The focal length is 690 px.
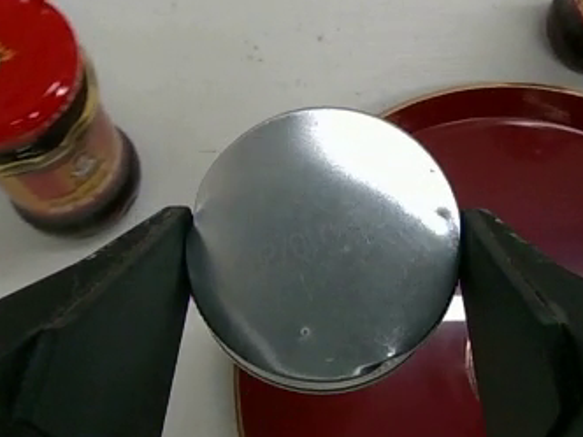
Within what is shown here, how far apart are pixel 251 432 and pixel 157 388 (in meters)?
0.209

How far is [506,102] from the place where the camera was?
38.0 cm

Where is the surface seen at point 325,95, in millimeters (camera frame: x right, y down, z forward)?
(21, -73, 399)

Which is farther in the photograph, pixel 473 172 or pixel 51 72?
pixel 473 172

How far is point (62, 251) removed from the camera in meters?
0.371

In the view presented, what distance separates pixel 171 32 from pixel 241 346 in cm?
31.6

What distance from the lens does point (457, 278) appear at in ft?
0.443

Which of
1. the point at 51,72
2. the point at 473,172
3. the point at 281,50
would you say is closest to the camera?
the point at 51,72

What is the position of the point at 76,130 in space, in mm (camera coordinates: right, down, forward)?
(-84, -35, 275)

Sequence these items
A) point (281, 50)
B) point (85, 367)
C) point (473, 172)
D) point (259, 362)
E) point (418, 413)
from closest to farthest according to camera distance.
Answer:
point (85, 367) < point (259, 362) < point (418, 413) < point (473, 172) < point (281, 50)

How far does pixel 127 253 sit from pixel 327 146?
0.150ft

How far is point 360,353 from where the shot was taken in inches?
5.06

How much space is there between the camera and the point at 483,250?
12.3 centimetres

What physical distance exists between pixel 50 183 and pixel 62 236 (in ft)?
0.221

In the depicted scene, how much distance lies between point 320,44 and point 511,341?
1.081 feet

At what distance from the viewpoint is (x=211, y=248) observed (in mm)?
136

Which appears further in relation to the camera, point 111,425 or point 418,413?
point 418,413

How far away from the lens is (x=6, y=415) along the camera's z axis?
2.95 inches

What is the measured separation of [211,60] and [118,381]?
0.320 meters

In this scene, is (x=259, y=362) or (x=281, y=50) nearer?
(x=259, y=362)

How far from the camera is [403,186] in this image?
13.5cm

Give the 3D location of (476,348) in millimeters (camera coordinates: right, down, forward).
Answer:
(37, 25, 135)

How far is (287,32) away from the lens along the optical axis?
411mm
